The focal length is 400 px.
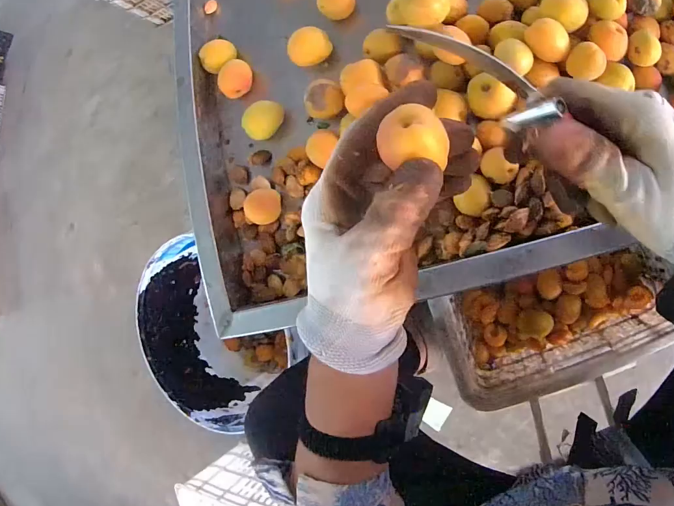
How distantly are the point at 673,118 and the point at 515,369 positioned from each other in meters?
0.507

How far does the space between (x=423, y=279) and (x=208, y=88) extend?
0.341 metres

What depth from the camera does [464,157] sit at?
22.5 cm

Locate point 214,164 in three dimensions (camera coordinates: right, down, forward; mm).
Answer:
(-140, -97, 430)

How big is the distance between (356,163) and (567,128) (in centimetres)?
10.8

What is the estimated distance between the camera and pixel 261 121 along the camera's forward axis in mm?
407

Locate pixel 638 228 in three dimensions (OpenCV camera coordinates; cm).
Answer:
(13.8, -0.9, 14.5)

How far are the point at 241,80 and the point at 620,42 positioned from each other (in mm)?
403

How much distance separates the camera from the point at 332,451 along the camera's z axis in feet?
0.827

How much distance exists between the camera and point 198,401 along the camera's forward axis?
628 mm

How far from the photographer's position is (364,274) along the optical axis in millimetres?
193

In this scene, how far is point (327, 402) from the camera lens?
25.2 cm

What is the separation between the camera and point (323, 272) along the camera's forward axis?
21.3 centimetres

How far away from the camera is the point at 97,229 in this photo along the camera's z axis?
113.7 centimetres

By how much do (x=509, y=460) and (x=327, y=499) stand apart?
669 millimetres

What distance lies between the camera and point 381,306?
20.7cm

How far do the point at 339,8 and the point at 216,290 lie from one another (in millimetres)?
328

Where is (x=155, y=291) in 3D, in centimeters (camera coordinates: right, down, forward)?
(-30.8, 6.7, 62.3)
